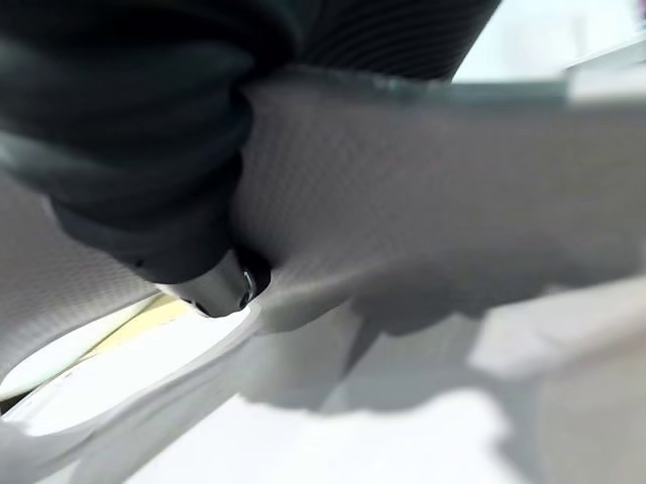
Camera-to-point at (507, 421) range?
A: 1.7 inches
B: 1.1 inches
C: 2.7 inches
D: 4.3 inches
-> C: 2.7 inches
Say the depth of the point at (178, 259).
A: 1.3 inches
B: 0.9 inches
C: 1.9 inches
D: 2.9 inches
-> D: 2.9 inches
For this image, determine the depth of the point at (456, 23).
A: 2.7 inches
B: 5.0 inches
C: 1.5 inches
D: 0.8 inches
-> A: 2.7 inches
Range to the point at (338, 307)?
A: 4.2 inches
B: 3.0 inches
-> A: 4.2 inches
